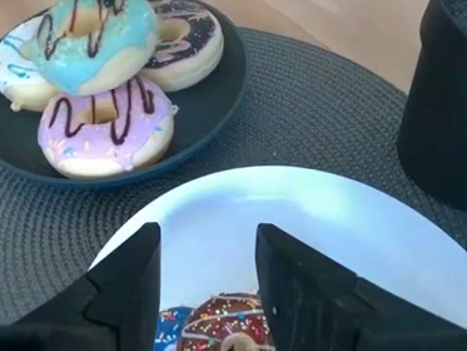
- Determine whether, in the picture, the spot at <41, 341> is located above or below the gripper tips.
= Below.
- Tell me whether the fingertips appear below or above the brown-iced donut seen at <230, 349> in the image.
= Above.
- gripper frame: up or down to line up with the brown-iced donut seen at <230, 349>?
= down
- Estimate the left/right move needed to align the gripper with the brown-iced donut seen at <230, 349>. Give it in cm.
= right by 1.0
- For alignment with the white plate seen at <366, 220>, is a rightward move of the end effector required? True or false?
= True.
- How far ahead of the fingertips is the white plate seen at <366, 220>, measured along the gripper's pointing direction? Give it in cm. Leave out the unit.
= 9.8
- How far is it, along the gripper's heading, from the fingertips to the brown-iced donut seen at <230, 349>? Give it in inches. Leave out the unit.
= 1.1
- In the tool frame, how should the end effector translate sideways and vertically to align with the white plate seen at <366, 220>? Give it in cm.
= right by 9.0 and down by 4.4
